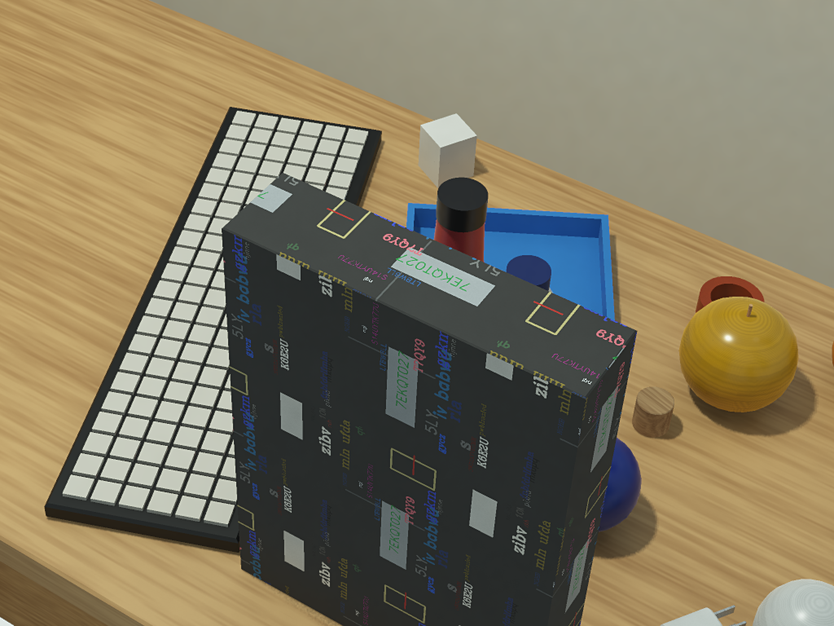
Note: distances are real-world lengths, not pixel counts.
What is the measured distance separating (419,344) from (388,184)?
0.526 metres

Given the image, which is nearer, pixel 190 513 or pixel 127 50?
pixel 190 513

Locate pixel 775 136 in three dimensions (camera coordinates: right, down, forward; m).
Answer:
(0.330, -0.162, 1.500)

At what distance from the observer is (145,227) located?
4.166 feet

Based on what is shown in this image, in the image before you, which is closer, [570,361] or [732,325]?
[570,361]

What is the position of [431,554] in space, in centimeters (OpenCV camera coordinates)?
(0.8, 13.5, 91.3)

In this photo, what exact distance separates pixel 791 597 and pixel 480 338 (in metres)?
0.306

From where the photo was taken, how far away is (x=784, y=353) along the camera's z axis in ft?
3.652

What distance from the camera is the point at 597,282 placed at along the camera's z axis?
48.89 inches

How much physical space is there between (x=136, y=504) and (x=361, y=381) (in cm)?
26.9

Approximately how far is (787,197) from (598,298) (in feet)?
1.262

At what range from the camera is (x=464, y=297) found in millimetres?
808

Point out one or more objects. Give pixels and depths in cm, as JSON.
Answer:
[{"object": "cylinder", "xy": [652, 412], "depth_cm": 112.0}, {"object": "box", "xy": [412, 421], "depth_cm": 84.7}]

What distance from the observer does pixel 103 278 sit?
1.227 metres

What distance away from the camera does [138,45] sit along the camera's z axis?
4.718 feet

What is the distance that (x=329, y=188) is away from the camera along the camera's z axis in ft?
4.216

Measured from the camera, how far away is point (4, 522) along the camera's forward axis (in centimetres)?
106.1
